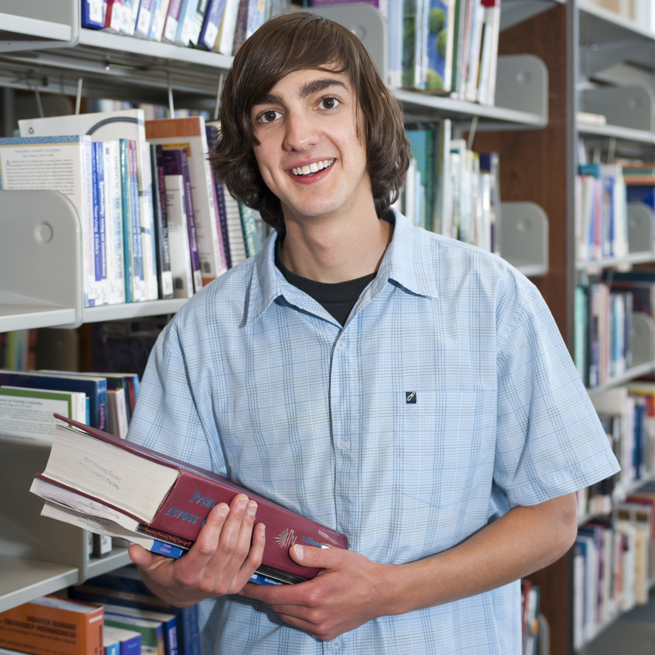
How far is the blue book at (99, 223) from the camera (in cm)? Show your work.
Endpoints: (97, 142), (101, 304)
Real span: about 28.2 cm
Span in the image = sqrt((101 - 97)^2 + (304 - 142)^2) = 162 px
Focal length: about 760 px
Distance from the camera = focal length * real span / span in the image = 760 * 28.2 / 162 = 132.3 cm
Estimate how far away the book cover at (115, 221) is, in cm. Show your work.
Endpoints: (110, 141), (117, 303)
Real span: about 28.8 cm
Span in the image = sqrt((117 - 110)^2 + (303 - 141)^2) = 162 px
Distance from the camera = focal length * real span / span in the image = 760 * 28.8 / 162 = 135.1 cm
